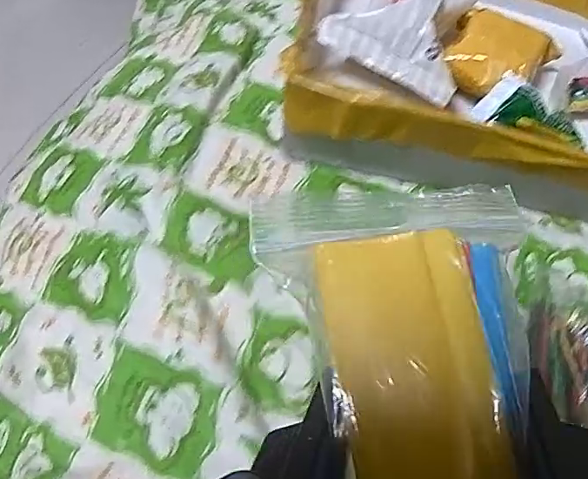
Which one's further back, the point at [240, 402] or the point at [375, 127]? The point at [375, 127].
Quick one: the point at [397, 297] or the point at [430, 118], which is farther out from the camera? The point at [430, 118].
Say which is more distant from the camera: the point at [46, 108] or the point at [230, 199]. The point at [46, 108].
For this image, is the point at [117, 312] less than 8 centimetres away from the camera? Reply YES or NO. NO.
